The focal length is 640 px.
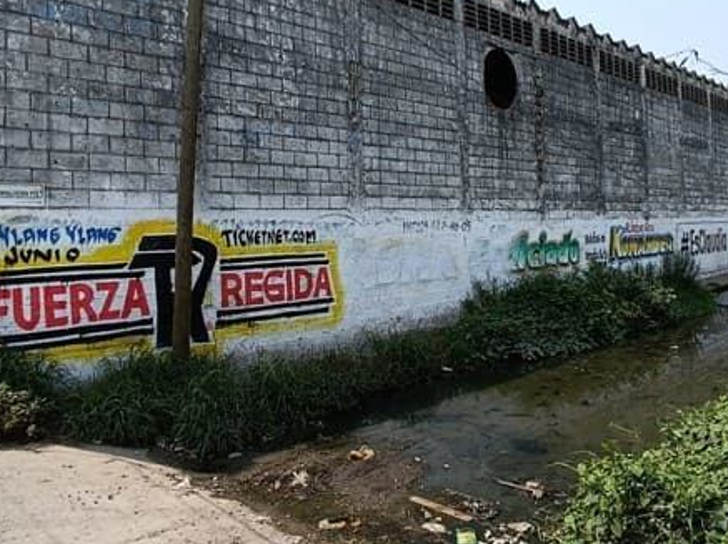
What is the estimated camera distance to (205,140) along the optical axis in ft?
23.8

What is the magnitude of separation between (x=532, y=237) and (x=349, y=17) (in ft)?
18.3

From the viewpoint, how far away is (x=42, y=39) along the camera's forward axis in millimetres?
6074

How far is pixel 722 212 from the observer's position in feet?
63.3

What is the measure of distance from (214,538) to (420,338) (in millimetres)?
5677

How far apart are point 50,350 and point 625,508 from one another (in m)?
5.15

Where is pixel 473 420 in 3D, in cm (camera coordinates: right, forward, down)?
(117, 687, 157)

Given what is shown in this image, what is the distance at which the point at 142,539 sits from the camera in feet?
12.4

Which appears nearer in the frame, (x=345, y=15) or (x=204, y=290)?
(x=204, y=290)

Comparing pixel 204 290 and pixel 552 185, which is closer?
pixel 204 290

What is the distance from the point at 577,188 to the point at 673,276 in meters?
3.52

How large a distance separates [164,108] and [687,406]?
649 centimetres

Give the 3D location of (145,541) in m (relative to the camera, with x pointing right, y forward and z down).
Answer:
(-1.23, 3.75, 1.52)

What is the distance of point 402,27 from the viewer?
31.7 feet

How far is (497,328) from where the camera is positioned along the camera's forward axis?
997cm

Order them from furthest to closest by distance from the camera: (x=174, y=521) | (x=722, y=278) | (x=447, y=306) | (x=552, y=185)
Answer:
(x=722, y=278), (x=552, y=185), (x=447, y=306), (x=174, y=521)

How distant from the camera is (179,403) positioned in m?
5.93

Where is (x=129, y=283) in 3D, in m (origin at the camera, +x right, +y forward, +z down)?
(-2.41, 6.67, 0.11)

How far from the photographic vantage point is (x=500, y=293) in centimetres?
1102

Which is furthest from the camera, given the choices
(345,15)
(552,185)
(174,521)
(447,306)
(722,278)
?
(722,278)

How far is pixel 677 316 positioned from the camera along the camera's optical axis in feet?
41.2

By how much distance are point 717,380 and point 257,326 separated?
5710 millimetres

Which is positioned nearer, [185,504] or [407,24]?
[185,504]
